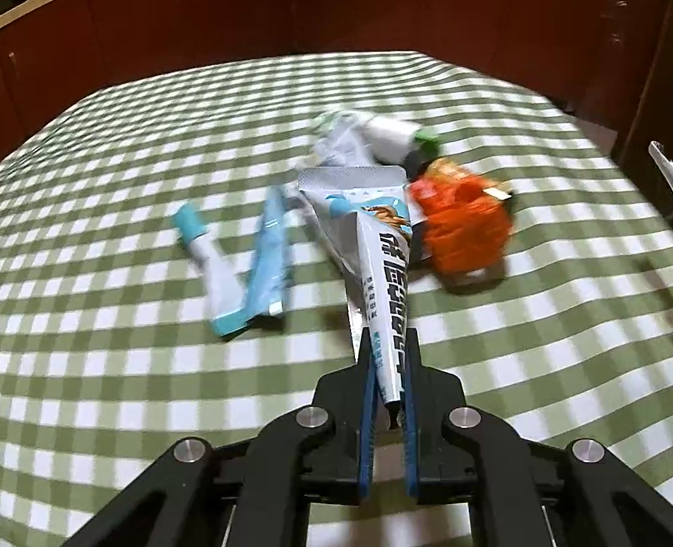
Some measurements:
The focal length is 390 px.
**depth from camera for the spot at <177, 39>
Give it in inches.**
48.1 in

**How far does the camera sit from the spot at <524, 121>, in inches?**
11.4 in

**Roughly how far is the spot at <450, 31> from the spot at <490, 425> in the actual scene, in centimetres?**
182.5 cm

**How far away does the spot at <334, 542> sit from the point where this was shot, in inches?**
4.9 in

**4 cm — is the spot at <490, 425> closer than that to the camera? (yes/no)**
No

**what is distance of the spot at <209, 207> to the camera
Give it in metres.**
0.250 m

